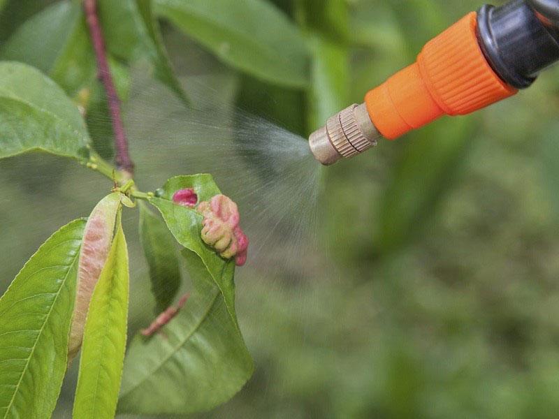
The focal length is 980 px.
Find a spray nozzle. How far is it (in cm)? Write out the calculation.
Pixel: (344, 135)
Endpoints: (313, 153), (370, 119)
Span in pixels = sqrt((370 - 313)^2 + (153 - 119)^2) = 66 px
Physical span: about 2.4 cm
Distance from the camera = focal length * physical span / span in pixels = 980 * 2.4 / 66 = 35.6 cm
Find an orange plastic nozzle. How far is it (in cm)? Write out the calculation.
Pixel: (437, 83)
Endpoints: (373, 121), (483, 56)
Span in pixels = sqrt((483 - 373)^2 + (121 - 56)^2) = 128 px
Physical span: about 4.5 cm
Distance from the camera = focal length * physical span / span in pixels = 980 * 4.5 / 128 = 34.5 cm
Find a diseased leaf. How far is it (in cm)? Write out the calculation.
Pixel: (91, 263)
Endpoints: (69, 359), (111, 193)
Span in pixels = sqrt((111 - 69)^2 + (359 - 193)^2) = 171 px
Physical span: about 5.6 cm
Distance from the camera = focal length * physical span / span in pixels = 980 * 5.6 / 171 = 32.1 cm
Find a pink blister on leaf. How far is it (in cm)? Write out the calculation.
Pixel: (223, 228)
Endpoints: (211, 199), (240, 265)
Span in pixels = sqrt((240 - 211)^2 + (265 - 199)^2) = 72 px
Physical span: about 2.4 cm
Distance from the camera = focal length * physical span / span in pixels = 980 * 2.4 / 72 = 32.7 cm
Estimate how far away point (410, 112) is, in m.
0.347
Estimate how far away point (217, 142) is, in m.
0.399
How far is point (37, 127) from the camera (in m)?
0.347
